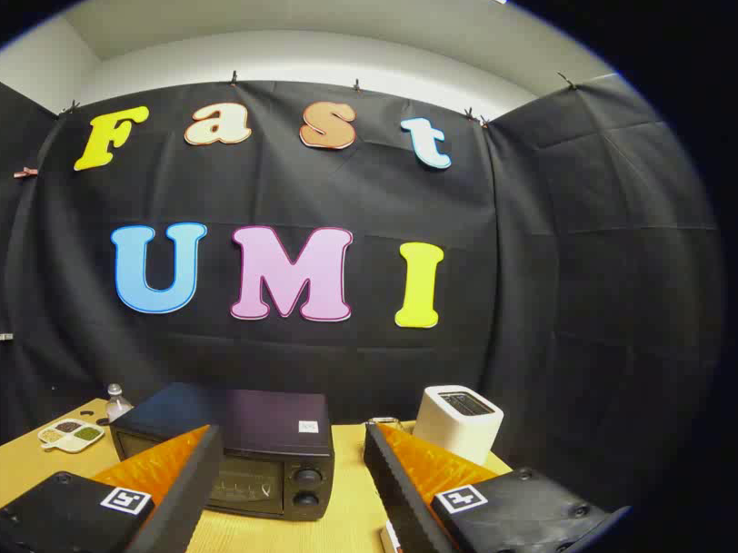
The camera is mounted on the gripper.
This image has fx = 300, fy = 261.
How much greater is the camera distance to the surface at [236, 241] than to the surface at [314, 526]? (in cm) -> 52
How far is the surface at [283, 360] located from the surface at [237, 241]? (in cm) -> 43
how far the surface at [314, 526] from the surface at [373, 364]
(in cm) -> 62
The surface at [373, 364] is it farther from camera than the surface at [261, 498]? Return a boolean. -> True
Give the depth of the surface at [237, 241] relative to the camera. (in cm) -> 81
